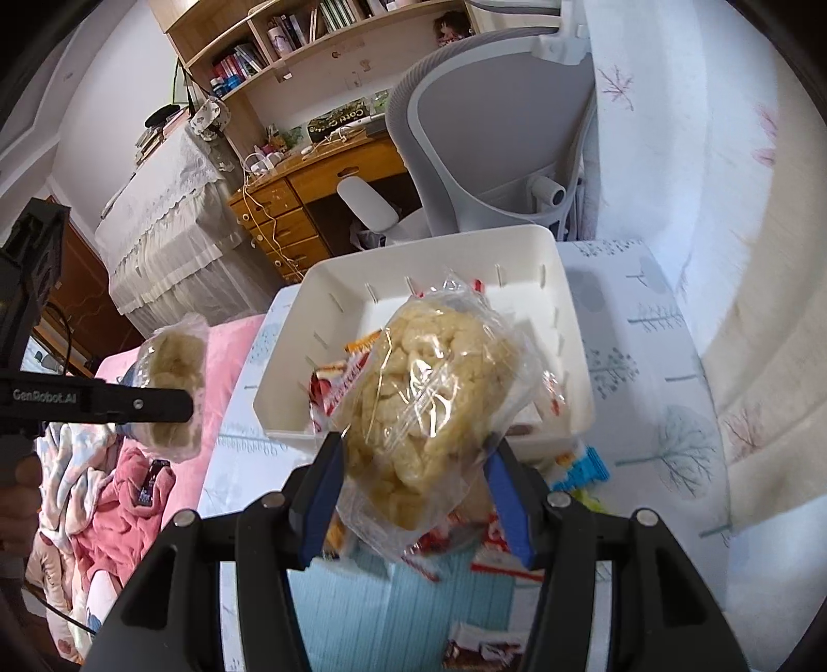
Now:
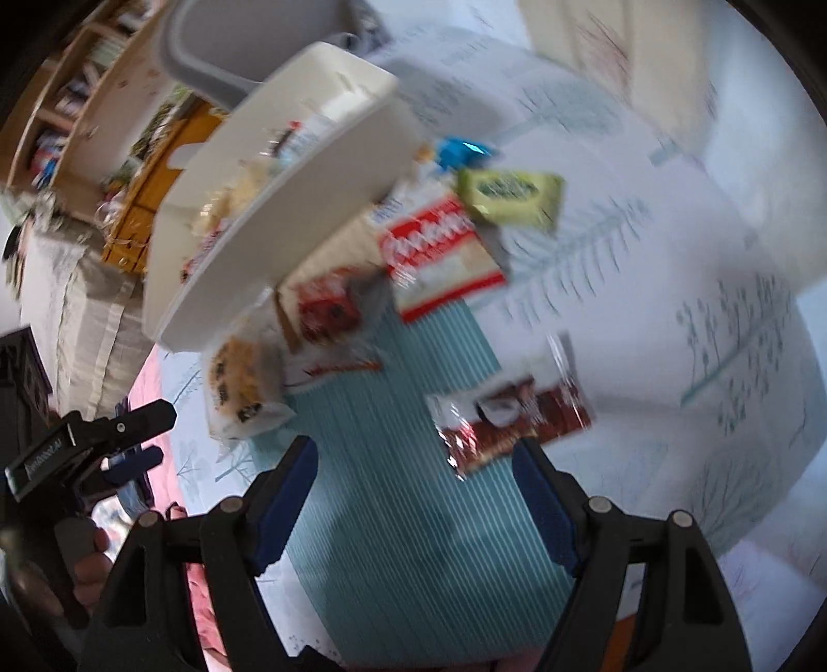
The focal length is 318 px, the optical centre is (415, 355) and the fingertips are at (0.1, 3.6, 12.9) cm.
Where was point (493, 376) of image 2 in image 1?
[499, 631]
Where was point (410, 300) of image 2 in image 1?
[484, 561]
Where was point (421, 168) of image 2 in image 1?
[556, 470]
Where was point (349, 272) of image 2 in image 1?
[457, 520]
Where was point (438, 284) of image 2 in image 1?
[508, 564]
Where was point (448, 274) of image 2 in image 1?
[518, 565]
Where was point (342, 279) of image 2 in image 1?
[451, 525]
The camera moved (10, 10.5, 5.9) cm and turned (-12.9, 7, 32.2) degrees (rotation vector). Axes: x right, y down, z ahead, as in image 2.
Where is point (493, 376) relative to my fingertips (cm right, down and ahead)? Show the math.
In image 1: (499, 631)
Lens distortion: too large to triangulate
Depth ≈ 17.1 cm
Right of the camera = (x − centre x) × depth ÷ focal length = (493 − 415) × 17.1 ÷ 318 = 4.2 cm
Down from the camera = (y − centre y) × depth ÷ focal length = (376 − 355) × 17.1 ÷ 318 = 1.1 cm
From the fingertips = (right, down, depth) − fingertips = (4.2, 1.1, 17.1) − (0.1, 3.6, 12.9) = (4.1, -2.5, 4.2) cm
Between the fingers? no
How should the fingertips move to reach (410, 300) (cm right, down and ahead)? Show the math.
In image 1: (484, 561)
Lens distortion: too large to triangulate
Depth ≈ 19.5 cm
Right of the camera = (x − centre x) × depth ÷ focal length = (410 − 415) × 19.5 ÷ 318 = -0.3 cm
Down from the camera = (y − centre y) × depth ÷ focal length = (300 − 355) × 19.5 ÷ 318 = -3.4 cm
From the fingertips = (right, down, depth) − fingertips = (-0.3, -3.4, 19.5) − (0.1, 3.6, 12.9) = (-0.4, -7.0, 6.6) cm
Between the fingers? no
